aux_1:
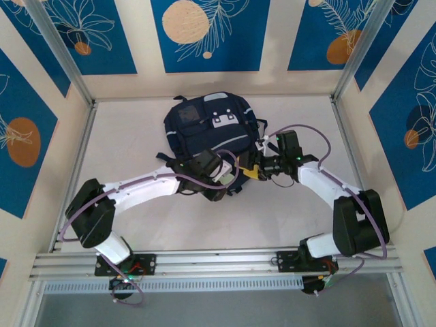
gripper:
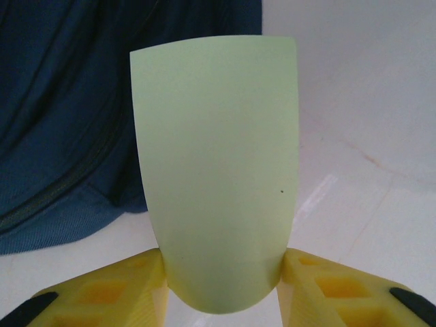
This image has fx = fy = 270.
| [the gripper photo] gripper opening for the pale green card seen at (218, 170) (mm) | 47 |
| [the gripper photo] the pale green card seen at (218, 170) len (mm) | 83 |
